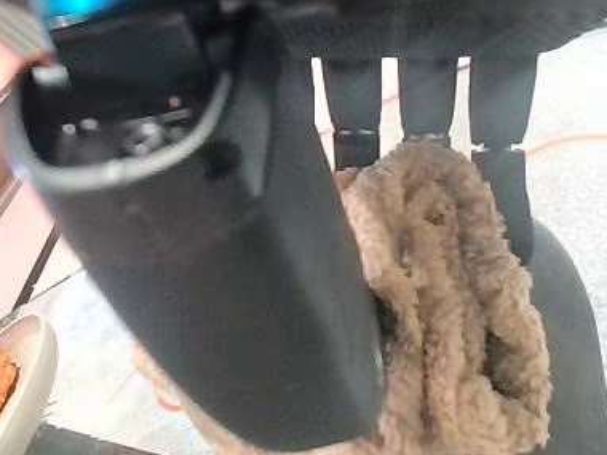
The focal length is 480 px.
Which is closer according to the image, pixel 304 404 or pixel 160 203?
pixel 160 203

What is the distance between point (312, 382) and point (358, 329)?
0.42 inches

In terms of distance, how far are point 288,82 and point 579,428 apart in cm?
11.6

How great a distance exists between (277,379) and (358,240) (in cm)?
3.0

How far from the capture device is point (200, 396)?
79 mm

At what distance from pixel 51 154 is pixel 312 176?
3.0cm

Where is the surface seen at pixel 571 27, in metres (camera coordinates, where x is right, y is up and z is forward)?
(0.036, 0.027, 0.058)

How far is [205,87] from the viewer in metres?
0.055

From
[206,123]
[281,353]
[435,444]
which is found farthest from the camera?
[435,444]

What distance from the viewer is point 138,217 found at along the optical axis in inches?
2.25

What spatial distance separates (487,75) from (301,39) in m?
0.050

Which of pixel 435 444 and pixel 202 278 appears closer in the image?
pixel 202 278

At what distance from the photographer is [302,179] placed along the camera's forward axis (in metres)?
0.064

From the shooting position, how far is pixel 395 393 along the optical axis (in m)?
0.093

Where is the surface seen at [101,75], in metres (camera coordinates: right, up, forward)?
(-0.022, 0.017, 0.056)

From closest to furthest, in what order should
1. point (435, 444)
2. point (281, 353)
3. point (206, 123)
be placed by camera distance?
point (206, 123) < point (281, 353) < point (435, 444)

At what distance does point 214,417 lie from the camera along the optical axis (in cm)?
8.3

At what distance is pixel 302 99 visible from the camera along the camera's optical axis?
66mm

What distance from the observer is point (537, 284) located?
0.449 feet

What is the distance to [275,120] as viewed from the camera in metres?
0.058

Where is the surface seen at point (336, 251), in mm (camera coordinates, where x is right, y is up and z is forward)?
(5, -4, 73)

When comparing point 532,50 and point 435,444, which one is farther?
point 435,444

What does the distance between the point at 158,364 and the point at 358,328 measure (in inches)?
1.19
